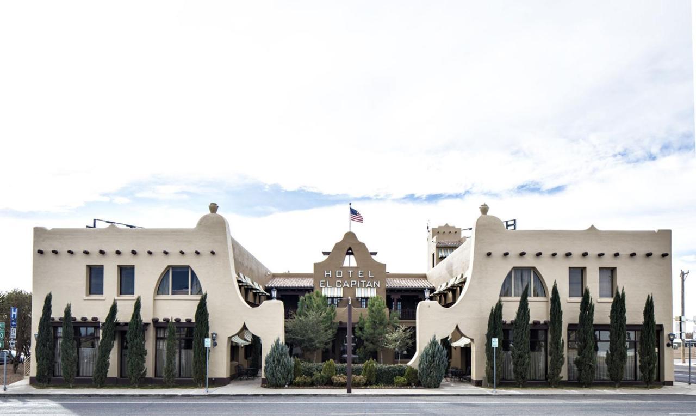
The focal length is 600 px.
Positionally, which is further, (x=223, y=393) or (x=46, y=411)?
(x=223, y=393)

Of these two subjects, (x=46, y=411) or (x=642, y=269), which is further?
(x=642, y=269)

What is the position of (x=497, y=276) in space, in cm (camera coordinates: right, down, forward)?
(858, 394, 3441)

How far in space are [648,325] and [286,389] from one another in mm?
20108

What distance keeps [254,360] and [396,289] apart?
517 inches

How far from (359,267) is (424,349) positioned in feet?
48.4

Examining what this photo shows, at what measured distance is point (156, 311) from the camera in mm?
34531

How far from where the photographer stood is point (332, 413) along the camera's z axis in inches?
938

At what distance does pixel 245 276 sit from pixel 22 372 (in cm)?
1863

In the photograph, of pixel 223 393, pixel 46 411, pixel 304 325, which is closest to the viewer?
pixel 46 411

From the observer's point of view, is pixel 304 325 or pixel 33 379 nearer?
pixel 33 379

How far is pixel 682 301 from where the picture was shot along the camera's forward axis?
61969mm

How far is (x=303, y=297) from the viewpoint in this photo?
44.9m

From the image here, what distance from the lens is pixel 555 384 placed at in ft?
107

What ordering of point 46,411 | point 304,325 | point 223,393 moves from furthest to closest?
1. point 304,325
2. point 223,393
3. point 46,411

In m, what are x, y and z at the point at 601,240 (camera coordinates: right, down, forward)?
(14.55, 1.89, 34.53)

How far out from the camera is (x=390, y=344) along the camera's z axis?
137 ft

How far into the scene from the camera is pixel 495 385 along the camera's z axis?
107 feet

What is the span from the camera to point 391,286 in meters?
48.7

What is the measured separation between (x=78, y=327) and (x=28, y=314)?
74.1 feet

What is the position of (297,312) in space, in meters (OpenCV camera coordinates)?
(-3.68, 7.58, 43.47)

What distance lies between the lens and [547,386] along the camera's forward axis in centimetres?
3303

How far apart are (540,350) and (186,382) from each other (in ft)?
65.8
